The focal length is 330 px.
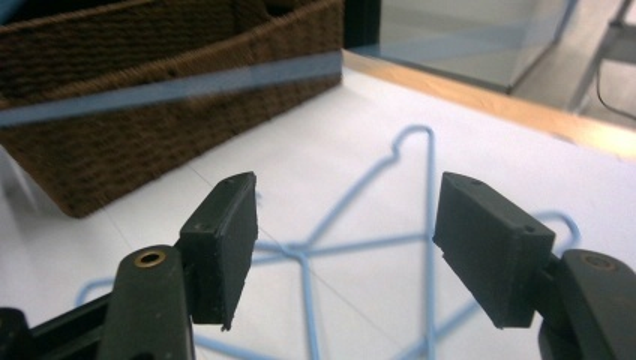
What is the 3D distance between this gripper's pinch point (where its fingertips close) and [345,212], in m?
0.186

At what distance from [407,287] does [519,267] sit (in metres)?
0.187

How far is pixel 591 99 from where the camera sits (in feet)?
5.071

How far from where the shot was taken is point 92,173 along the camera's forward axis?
0.987 feet

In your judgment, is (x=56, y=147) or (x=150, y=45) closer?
(x=56, y=147)

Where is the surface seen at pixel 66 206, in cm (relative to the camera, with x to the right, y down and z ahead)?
(-23.1, 2.5, 29.8)

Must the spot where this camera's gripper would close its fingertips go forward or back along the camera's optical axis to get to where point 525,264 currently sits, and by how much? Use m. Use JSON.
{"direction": "back", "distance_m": 0.050}

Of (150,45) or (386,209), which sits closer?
(386,209)

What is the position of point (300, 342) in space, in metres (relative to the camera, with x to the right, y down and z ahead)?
(-0.011, 0.107, 0.214)

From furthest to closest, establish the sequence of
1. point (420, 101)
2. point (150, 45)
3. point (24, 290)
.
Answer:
point (150, 45) → point (420, 101) → point (24, 290)

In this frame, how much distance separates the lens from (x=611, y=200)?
0.282 metres

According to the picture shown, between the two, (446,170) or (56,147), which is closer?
(56,147)

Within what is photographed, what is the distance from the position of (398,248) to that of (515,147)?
189 mm

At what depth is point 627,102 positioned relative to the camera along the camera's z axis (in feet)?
4.963

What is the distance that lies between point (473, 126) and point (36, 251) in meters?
0.458

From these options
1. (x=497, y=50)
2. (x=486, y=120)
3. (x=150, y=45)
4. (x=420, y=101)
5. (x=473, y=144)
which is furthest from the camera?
(x=497, y=50)

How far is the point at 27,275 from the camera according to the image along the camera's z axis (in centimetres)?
26.9

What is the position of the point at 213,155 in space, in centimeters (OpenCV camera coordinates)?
(-11.9, -2.8, 37.4)

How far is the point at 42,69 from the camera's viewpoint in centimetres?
43.5

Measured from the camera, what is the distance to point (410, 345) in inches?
8.14

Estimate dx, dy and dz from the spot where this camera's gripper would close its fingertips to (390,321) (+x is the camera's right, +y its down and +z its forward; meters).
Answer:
(0.041, 0.089, 0.107)

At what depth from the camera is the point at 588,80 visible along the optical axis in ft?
4.379

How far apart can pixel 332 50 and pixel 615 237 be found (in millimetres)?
354

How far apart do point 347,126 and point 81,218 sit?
11.64 inches

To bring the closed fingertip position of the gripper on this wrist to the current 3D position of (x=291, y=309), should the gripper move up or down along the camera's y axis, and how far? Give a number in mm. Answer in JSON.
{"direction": "down", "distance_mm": 86}

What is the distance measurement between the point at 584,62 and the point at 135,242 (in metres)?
2.434

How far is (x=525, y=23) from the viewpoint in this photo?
4.586ft
